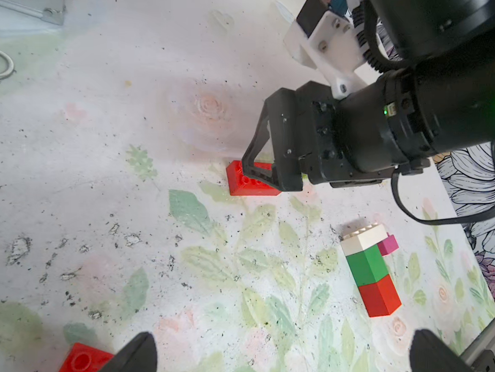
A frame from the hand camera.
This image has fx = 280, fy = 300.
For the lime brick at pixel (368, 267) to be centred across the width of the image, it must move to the left.
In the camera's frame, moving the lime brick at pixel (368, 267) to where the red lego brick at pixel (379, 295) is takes 1cm right, 3cm down and 1cm back.
